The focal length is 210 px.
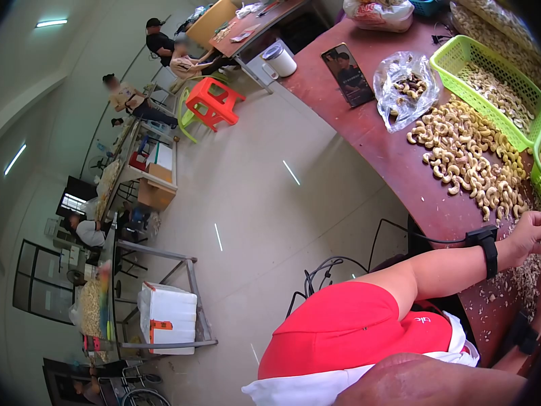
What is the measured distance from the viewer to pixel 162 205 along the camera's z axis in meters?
2.305

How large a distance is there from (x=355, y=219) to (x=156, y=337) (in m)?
1.349

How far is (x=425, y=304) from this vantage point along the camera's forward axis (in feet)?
0.948

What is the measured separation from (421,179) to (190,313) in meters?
1.426

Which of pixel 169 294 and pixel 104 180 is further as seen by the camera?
pixel 104 180

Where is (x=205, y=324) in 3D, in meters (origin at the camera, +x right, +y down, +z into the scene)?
(-0.450, 0.851, 1.228)

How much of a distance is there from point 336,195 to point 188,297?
44.68 inches

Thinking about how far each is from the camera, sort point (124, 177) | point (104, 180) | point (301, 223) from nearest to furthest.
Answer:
point (301, 223)
point (124, 177)
point (104, 180)

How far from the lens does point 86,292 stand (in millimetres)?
793

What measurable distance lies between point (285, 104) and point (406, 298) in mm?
1658

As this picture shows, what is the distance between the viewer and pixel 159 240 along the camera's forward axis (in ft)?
7.337

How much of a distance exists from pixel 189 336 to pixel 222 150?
1.610 metres

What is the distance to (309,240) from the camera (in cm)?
105.4

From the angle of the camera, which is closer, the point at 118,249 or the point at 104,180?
the point at 118,249

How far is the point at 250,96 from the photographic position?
1913 mm

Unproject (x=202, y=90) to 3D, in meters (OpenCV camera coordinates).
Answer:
(-0.600, -1.015, 1.604)

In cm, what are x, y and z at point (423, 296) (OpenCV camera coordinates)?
(25.3, 15.1, 24.7)

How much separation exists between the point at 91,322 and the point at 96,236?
1.546 m

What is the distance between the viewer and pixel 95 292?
82.3 cm

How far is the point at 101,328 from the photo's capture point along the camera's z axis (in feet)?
2.362

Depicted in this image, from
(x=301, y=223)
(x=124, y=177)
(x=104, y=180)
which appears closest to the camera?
(x=301, y=223)

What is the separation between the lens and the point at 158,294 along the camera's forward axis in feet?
3.542

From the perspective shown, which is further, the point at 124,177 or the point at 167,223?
the point at 167,223
